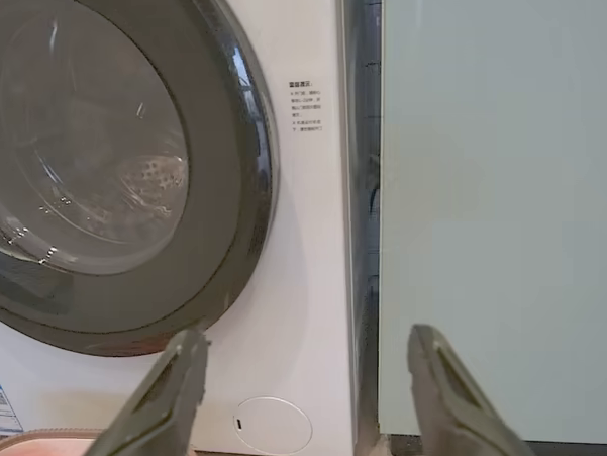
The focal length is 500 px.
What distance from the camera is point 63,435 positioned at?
23.98 inches

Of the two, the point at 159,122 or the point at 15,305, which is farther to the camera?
the point at 15,305

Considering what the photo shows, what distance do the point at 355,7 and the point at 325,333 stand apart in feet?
1.167

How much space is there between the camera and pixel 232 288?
535mm

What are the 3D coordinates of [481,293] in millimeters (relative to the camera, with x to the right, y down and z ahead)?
(200, 75, 555)

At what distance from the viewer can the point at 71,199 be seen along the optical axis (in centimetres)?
59.6

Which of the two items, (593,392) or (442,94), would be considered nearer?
(442,94)

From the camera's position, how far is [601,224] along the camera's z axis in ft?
1.664

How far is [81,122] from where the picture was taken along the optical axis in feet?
1.821

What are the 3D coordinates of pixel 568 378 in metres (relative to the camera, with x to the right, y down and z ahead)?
(0.321, 0.183, 0.588)

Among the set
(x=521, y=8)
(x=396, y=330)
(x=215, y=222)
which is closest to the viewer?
(x=521, y=8)

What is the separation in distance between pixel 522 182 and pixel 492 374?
24.5 centimetres

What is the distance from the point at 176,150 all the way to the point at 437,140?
0.269 meters

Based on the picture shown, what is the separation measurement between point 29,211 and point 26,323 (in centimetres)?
14.1

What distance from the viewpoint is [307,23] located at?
18.19 inches

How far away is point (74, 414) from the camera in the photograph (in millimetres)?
727

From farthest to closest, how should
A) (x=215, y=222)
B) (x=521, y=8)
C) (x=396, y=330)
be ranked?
(x=396, y=330) > (x=215, y=222) > (x=521, y=8)

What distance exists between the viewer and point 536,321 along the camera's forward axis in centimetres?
56.0

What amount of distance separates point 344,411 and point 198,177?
0.363 metres

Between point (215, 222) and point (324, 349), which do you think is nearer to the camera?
point (215, 222)

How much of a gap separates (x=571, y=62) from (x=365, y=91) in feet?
0.614

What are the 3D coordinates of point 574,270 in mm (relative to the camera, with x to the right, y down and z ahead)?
(292, 46, 531)

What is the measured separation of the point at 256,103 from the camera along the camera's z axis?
462mm
